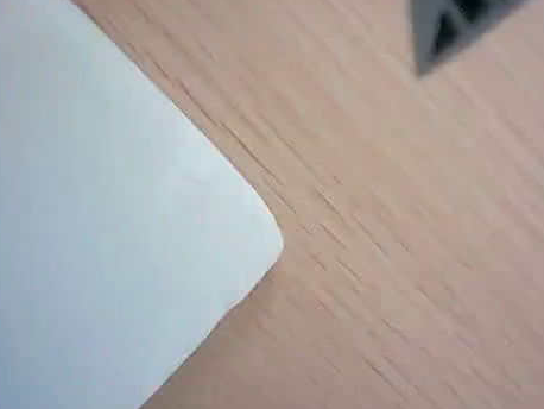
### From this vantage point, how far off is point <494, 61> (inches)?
Roughly 8.1 in

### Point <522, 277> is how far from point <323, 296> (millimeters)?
Roughly 76 mm

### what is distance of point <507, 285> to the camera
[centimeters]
Roughly 22.0 cm

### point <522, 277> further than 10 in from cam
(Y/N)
N

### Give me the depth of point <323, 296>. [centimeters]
Roughly 22.4 cm

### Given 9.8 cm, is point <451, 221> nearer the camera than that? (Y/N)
N

